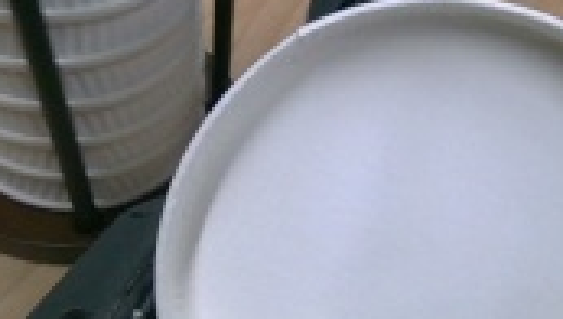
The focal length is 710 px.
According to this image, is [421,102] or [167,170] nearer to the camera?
[421,102]

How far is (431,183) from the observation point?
0.240ft

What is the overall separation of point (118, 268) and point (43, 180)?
0.14 metres

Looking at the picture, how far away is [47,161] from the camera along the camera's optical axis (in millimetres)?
208

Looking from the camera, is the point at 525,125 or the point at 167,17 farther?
the point at 167,17

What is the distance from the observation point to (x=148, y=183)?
228 mm

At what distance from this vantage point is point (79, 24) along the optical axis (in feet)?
0.57

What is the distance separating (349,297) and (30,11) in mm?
113

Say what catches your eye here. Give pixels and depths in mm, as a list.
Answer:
- paper cup (444,281): 72 mm

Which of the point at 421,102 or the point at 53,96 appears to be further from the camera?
the point at 53,96

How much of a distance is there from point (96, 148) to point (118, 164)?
0.035 ft

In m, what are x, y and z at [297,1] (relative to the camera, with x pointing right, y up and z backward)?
(0.008, 0.071, -0.321)

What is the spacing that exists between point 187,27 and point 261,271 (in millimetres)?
136

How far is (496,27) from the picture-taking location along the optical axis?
0.07m

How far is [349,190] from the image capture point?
7.5 centimetres

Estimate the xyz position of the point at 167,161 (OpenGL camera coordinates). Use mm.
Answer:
(-35, -1, -228)

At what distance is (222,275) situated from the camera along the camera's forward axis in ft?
0.25

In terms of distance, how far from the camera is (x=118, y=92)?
0.19m
